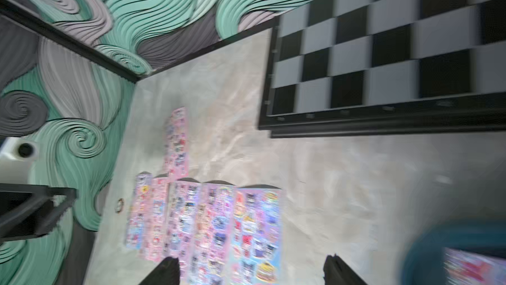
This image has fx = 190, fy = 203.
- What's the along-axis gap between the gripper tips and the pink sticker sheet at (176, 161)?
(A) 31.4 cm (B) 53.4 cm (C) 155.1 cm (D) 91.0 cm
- A
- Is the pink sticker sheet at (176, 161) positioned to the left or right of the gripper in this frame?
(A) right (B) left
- B
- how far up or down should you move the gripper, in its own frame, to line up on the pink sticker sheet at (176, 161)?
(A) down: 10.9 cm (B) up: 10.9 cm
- A
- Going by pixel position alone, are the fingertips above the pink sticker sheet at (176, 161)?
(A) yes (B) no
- B
